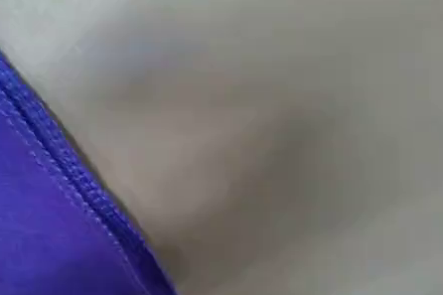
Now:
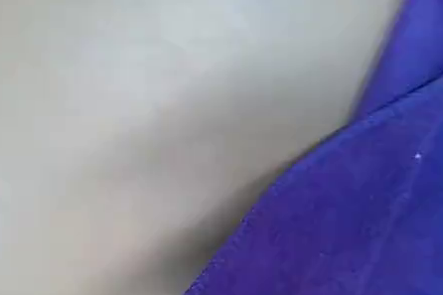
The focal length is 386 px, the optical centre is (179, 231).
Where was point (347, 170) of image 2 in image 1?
out of view
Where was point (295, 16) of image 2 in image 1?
out of view
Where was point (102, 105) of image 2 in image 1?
out of view
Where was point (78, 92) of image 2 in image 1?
out of view
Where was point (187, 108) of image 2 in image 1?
out of view
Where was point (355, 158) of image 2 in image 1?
out of view
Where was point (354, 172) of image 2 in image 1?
out of view
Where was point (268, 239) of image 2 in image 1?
out of view
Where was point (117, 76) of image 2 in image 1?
out of view
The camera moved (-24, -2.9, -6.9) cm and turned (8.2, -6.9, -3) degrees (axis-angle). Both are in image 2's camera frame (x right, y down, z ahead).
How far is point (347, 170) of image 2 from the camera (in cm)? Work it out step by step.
In image 1: out of view, so can't triangulate
Depth by eye: about 21.8 cm
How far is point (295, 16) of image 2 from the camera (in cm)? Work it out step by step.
In image 1: out of view, so can't triangulate
Depth by eye: about 19.4 cm
